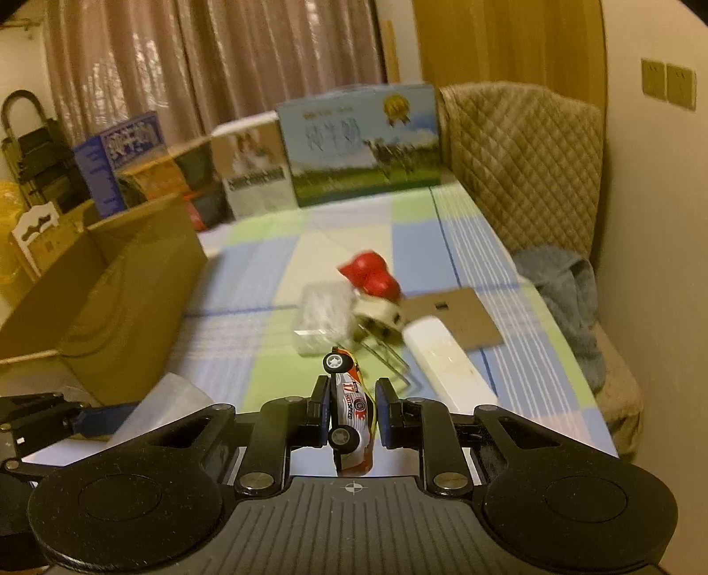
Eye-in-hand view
- Which is the more faraway one, the spot at pixel [397, 358] or the toy car at pixel [350, 412]?
1) the toy car at pixel [350, 412]
2) the spot at pixel [397, 358]
- 2) the spot at pixel [397, 358]
- Which is the more faraway one, the spot at pixel [163, 126] or the spot at pixel [436, 173]?
1) the spot at pixel [163, 126]
2) the spot at pixel [436, 173]
- 1) the spot at pixel [163, 126]
- Which is the more faraway one, the spot at pixel [433, 34] or the spot at pixel [477, 258]?
1) the spot at pixel [433, 34]
2) the spot at pixel [477, 258]
- 1) the spot at pixel [433, 34]
- The spot at pixel [401, 352] — depth?
1) 0.195 meters
2) 0.491 meters
3) 0.123 meters
4) 0.309 meters
- 4) 0.309 meters
- How far is the spot at pixel [149, 317] from where the picture was taken?
1) 0.207 meters
2) 0.133 meters
3) 0.499 meters
4) 0.322 meters
- 4) 0.322 meters
- dist the spot at pixel [163, 126] to the toy car at pixel [350, 412]?
1) 1.801 meters
2) 3.815 meters
3) 8.080 meters
- 1) 1.801 meters
